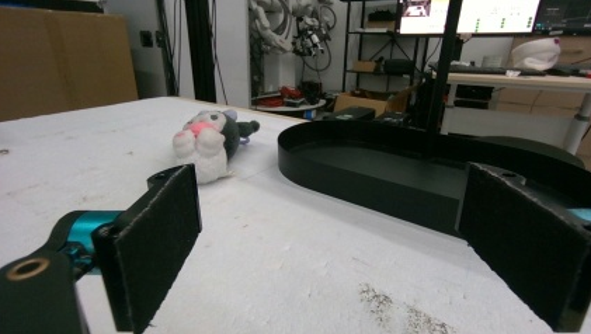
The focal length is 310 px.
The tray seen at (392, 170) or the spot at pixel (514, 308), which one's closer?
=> the spot at pixel (514, 308)
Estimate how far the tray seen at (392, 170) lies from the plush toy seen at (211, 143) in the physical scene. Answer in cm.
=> around 19.1 cm
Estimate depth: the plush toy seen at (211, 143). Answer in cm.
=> around 27.9 cm
